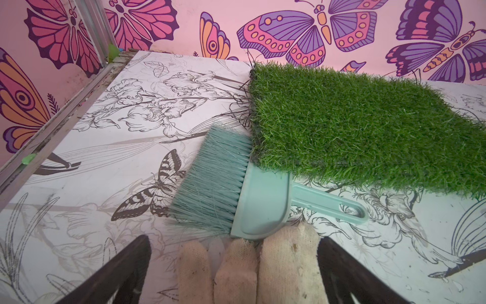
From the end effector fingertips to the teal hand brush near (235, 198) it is 3.1 inches.
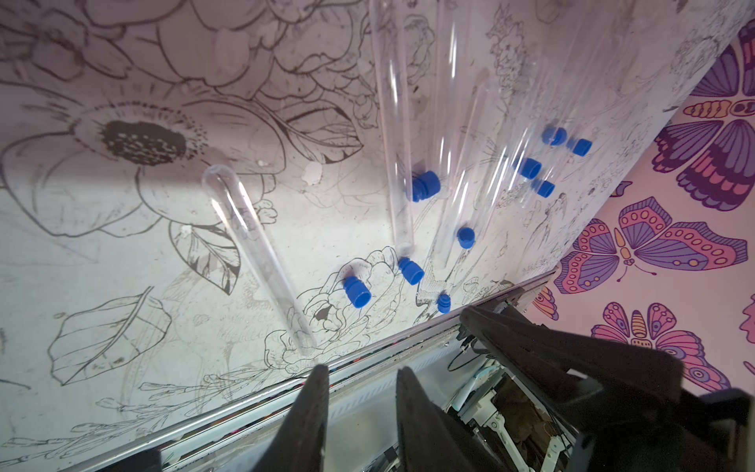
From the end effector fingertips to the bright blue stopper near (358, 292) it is 3.8 inches.
